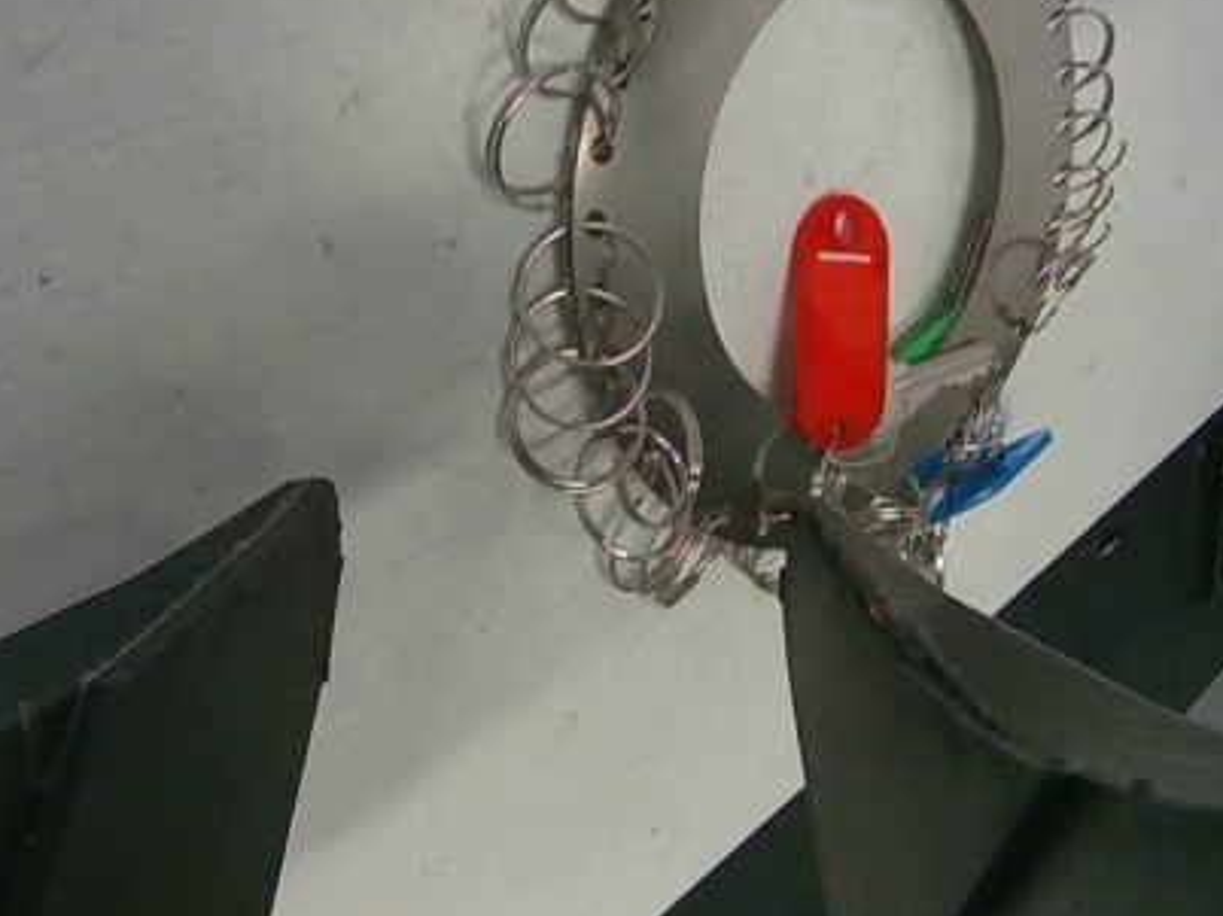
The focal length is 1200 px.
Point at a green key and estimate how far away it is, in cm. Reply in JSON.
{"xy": [929, 339], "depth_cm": 25.6}
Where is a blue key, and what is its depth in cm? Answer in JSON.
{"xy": [987, 470], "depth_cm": 27.0}
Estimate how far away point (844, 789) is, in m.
0.11
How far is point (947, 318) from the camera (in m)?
0.26
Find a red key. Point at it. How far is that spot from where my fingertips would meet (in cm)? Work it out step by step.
Where the fingertips would meet: at (555, 516), depth ≈ 14.9 cm
Red key: at (838, 318), depth ≈ 22.6 cm
Ahead = object depth - fingertip depth = 22.6 - 14.9 = 7.7 cm
Right of the fingertips ≈ 5.1 cm
Down from the fingertips ≈ -2.9 cm
Distance = √(ahead² + right² + down²) = √(7.7² + 5.1² + (-2.9)²) = 9.7 cm
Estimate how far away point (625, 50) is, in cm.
18.3
